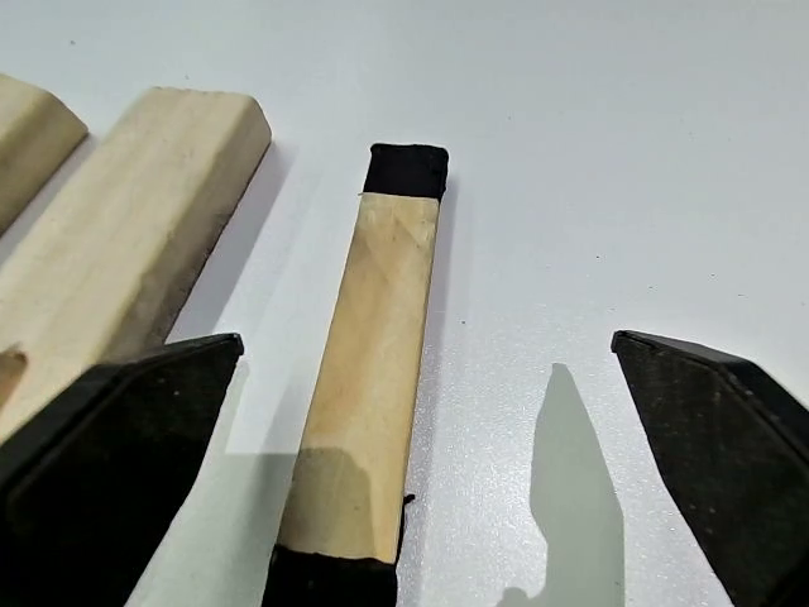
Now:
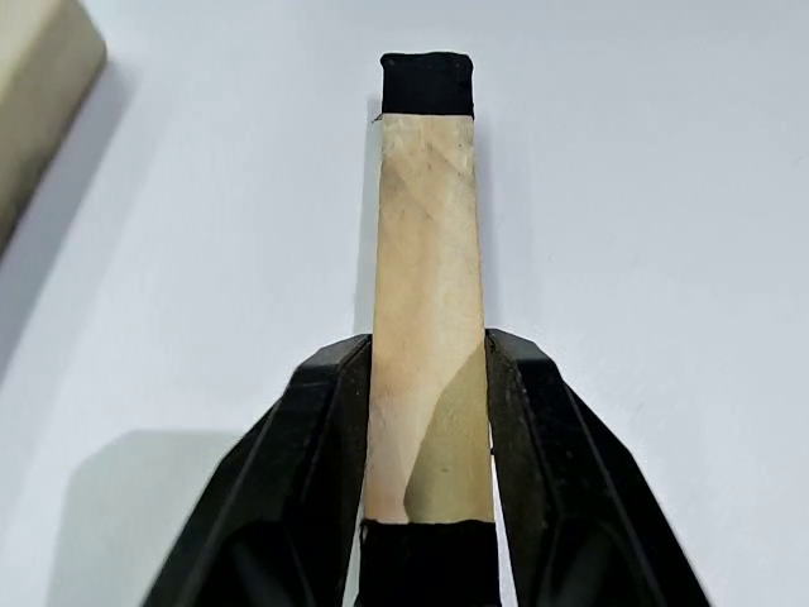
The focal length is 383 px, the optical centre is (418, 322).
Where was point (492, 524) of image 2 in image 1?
on the gripper
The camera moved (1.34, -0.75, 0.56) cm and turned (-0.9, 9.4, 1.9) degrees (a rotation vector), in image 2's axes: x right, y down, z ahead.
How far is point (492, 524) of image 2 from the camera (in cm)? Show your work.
In image 1: it moves with the camera, so can't triangulate
Depth by eye ≈ 8.1 cm
